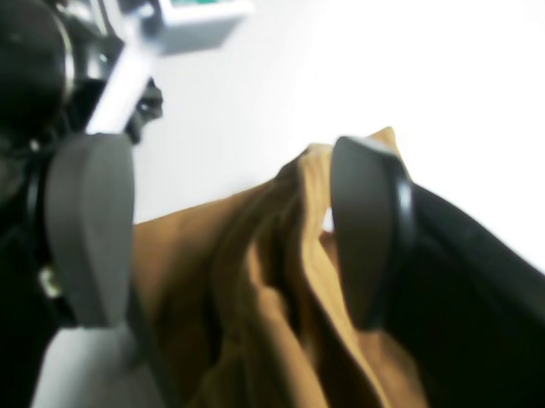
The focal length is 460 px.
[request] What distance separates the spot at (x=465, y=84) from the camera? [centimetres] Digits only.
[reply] 29.2
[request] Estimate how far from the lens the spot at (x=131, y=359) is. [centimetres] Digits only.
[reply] 26.4
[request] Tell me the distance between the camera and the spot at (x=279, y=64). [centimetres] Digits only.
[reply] 29.6
